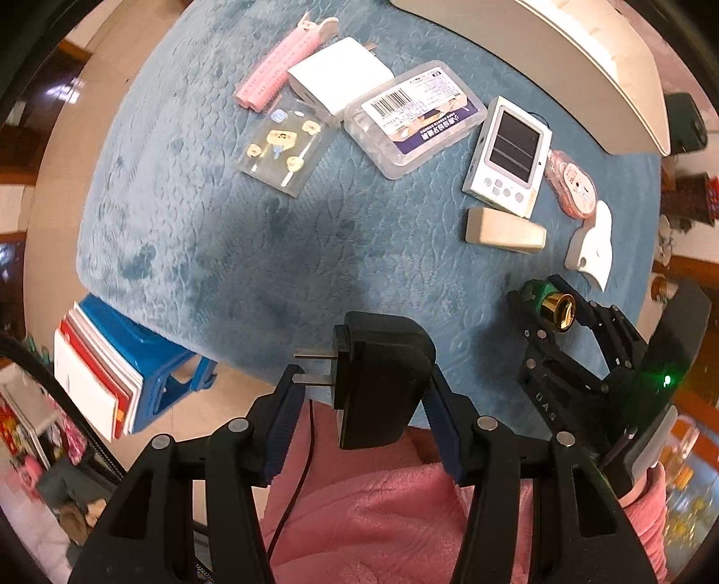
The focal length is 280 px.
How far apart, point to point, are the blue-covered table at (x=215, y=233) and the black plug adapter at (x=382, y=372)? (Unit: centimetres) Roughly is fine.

17 centimetres

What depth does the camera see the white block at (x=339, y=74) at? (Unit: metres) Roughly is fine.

0.14 metres

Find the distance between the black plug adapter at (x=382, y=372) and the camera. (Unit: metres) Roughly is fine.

0.10 metres

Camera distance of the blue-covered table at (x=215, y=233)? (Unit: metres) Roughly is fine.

0.18 metres

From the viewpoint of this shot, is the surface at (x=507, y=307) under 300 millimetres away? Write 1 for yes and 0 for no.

1

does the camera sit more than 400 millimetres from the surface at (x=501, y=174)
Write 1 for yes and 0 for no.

0

